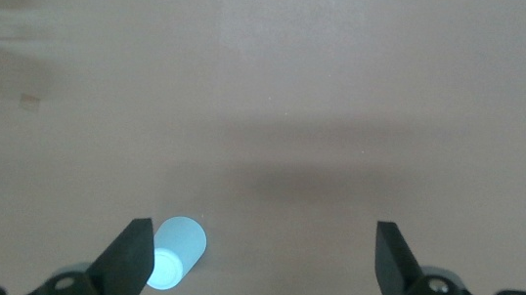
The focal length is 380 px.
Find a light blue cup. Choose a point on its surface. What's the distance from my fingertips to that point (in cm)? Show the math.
Where the fingertips would meet: pixel (268, 230), depth ≈ 16.4 cm
Light blue cup: pixel (179, 237), depth ≈ 52.0 cm
Forward = object depth - fingertip depth = 52.0 - 16.4 = 35.6 cm
Right of the fingertips ≈ -14.7 cm
Down from the fingertips ≈ 14.1 cm
Total distance = √(forward² + right² + down²) = √(35.6² + (-14.7)² + 14.1²) = 41.0 cm
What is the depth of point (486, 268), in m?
0.562
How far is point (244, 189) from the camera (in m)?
0.559
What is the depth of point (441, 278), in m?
0.108
